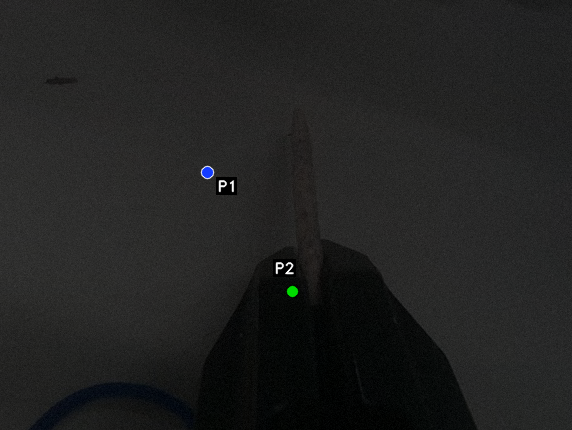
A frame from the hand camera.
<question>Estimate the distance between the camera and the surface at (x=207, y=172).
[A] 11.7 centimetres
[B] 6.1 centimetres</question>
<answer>A</answer>
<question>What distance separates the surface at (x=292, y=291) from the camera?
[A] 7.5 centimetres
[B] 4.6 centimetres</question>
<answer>A</answer>
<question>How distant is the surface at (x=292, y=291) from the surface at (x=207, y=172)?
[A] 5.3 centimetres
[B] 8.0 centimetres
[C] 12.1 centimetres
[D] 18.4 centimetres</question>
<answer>A</answer>
